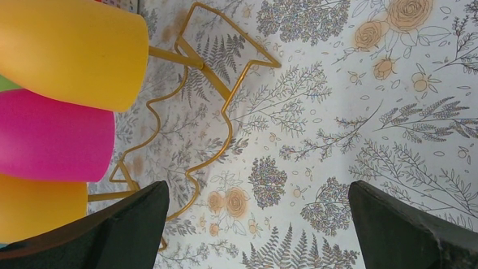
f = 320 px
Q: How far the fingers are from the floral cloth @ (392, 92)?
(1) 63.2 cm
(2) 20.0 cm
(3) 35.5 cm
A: (2) 20.0 cm
